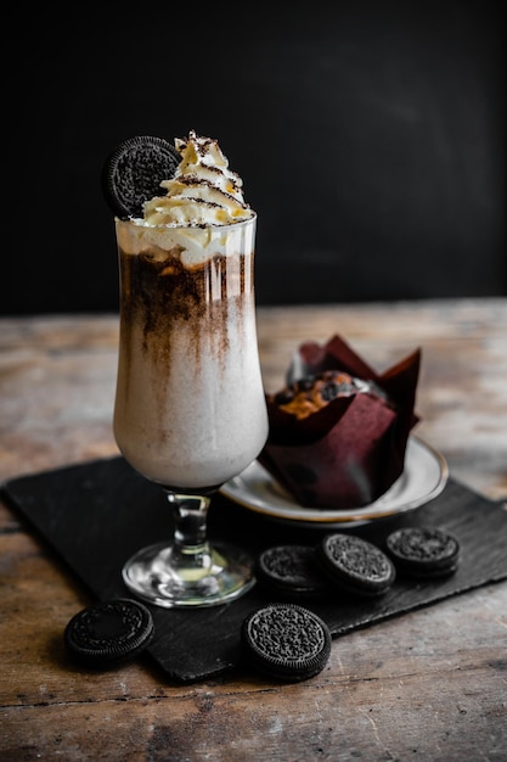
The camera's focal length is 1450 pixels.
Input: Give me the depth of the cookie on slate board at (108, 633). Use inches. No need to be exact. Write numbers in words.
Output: twenty-eight inches
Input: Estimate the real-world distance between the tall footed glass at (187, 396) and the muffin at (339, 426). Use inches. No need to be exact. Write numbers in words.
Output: five inches
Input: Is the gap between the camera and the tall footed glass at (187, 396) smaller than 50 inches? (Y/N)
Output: Y
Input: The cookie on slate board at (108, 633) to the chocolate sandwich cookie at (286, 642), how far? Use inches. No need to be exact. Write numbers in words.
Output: three inches
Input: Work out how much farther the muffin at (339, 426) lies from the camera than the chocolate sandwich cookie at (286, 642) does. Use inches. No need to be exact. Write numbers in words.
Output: five inches
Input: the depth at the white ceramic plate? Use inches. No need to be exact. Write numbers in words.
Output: thirty-three inches
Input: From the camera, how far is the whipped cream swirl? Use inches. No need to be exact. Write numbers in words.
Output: twenty-nine inches
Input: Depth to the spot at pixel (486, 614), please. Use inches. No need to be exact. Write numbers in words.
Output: thirty inches
